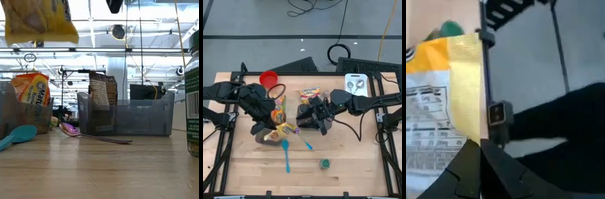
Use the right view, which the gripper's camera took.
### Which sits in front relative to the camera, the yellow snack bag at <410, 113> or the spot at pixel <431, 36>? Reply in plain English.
Looks like the yellow snack bag at <410, 113>.

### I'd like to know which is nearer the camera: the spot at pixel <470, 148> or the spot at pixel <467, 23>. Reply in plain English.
The spot at pixel <470, 148> is closer to the camera.

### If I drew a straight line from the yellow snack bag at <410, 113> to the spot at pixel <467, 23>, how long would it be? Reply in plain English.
489 millimeters or so.

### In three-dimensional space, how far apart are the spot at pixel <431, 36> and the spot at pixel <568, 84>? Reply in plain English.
Approximately 2336 millimeters.

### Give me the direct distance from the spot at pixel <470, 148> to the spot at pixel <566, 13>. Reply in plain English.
roughly 3243 millimeters

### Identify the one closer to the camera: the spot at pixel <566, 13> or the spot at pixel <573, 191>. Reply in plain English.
The spot at pixel <573, 191>, it seems.

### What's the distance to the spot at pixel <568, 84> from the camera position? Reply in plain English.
It's roughly 2615 millimeters from the lens.

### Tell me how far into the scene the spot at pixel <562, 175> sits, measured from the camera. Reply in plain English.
That's 1054 millimeters.

